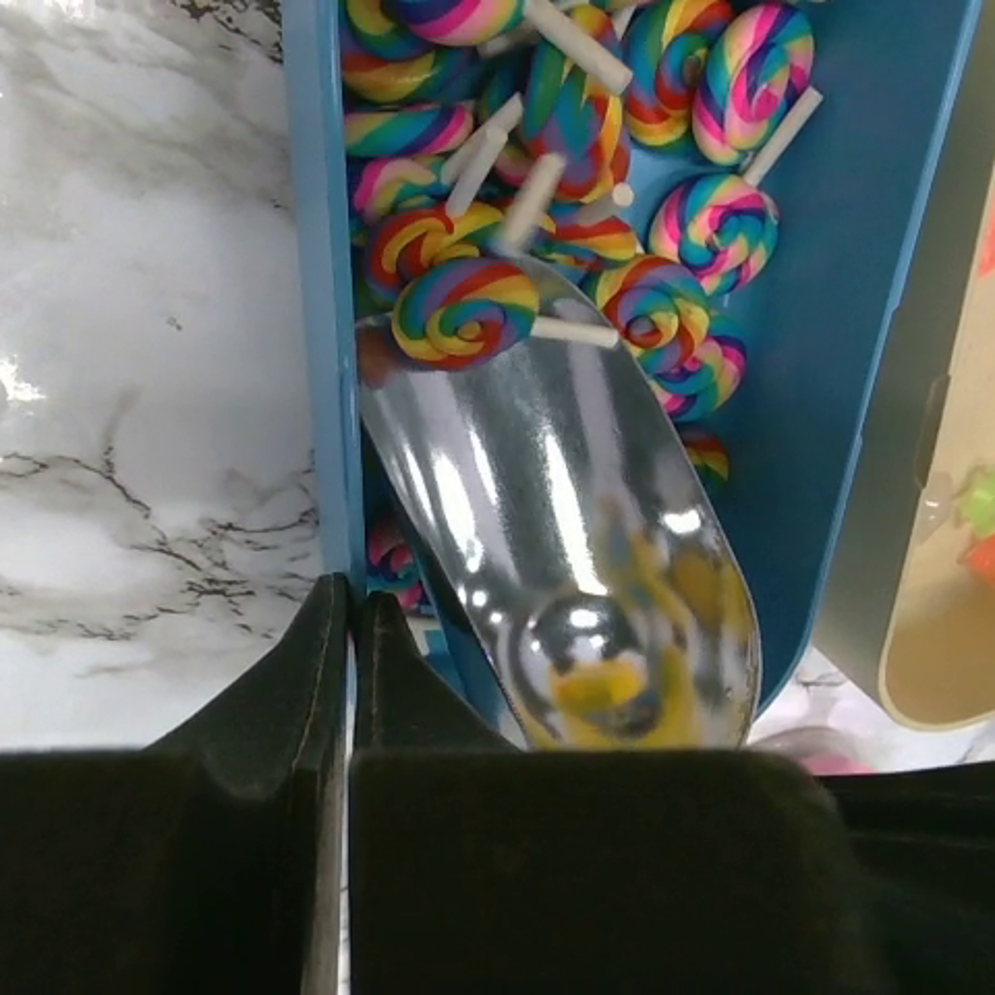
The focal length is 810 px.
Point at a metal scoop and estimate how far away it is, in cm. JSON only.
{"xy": [544, 477], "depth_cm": 14.8}
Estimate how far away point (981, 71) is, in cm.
13.3
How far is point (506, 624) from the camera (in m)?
0.150
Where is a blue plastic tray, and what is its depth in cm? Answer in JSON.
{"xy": [850, 185], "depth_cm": 14.8}
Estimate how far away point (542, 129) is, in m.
0.138
